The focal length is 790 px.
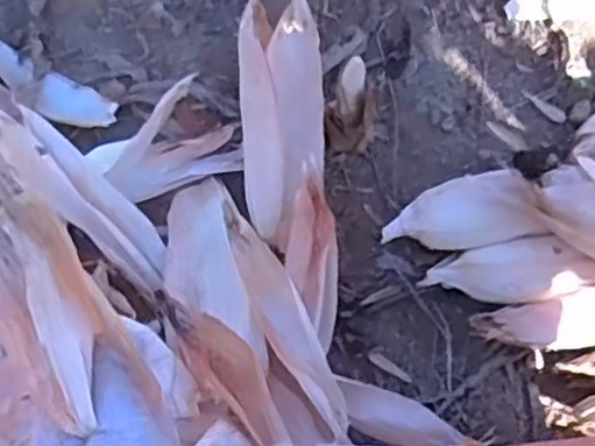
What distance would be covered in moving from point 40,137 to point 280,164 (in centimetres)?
21.1

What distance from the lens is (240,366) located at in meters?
0.618

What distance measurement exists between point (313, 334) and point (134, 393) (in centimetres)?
28.6

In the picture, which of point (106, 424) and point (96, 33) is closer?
point (106, 424)

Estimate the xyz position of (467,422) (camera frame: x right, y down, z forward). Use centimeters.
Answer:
(15.2, 17.9, 70.0)

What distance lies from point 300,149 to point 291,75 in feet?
0.226

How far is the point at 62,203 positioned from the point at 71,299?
13.86 inches

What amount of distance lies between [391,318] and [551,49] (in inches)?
12.27

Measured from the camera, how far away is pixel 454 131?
2.503 feet

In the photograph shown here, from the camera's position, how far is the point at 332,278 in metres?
0.684

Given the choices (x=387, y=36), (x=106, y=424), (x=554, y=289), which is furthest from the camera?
(x=387, y=36)

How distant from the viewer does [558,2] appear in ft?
2.558

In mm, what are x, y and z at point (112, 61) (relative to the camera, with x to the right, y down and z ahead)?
(-183, -159, 780)

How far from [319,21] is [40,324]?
0.526m

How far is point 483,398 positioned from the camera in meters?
0.707

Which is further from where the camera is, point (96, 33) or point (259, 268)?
point (96, 33)

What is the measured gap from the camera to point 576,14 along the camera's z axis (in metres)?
0.783

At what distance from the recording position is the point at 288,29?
0.709 m

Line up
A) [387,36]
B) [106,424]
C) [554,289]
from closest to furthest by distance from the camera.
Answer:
[106,424]
[554,289]
[387,36]

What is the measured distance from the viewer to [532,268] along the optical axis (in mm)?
694

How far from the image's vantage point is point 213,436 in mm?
602

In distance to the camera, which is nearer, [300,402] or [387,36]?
[300,402]

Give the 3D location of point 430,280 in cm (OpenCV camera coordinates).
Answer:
(12.2, 5.3, 72.0)
